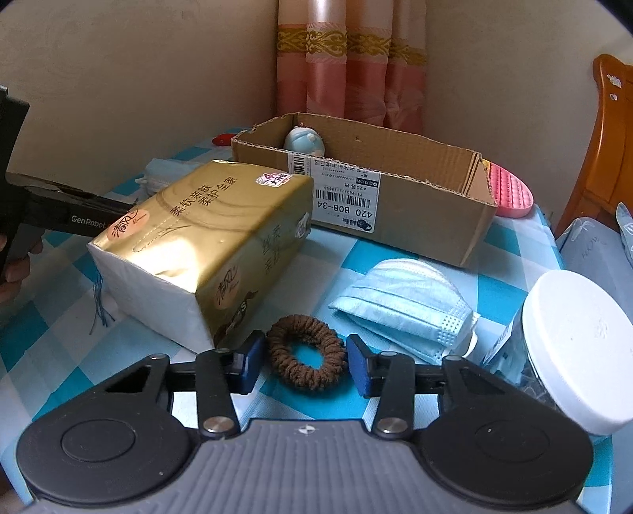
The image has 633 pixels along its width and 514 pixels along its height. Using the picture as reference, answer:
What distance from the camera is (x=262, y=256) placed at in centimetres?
17.2

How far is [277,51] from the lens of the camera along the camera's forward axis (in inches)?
20.78

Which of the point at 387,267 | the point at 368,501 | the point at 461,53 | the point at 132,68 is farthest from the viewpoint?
the point at 461,53

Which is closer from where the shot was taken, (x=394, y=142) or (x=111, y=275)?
(x=111, y=275)

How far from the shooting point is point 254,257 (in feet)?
0.531

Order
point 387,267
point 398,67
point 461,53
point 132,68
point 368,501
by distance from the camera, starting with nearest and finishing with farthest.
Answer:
point 368,501 < point 387,267 < point 132,68 < point 398,67 < point 461,53

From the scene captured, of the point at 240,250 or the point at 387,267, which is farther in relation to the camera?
the point at 387,267

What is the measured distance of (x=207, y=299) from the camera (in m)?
0.130

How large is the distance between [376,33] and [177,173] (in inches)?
19.17

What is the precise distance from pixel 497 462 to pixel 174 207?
0.192m

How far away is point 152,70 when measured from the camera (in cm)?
30.4

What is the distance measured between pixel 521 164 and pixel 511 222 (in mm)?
826

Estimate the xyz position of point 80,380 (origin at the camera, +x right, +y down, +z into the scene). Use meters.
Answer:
(-0.146, 0.069, 0.136)

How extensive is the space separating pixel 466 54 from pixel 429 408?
1.097 meters

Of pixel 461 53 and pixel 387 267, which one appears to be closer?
pixel 387 267

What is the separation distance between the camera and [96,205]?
0.543 feet

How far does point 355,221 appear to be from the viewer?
24.0 centimetres

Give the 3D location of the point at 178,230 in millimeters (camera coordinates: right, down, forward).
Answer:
(-71, -23, 150)

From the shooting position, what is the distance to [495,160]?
0.879m

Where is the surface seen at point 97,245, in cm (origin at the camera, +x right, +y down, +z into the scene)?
(-12.5, -1.5, 14.2)

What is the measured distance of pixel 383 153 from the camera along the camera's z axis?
0.315 m

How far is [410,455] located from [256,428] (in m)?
0.032

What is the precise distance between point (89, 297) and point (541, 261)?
17.25 inches
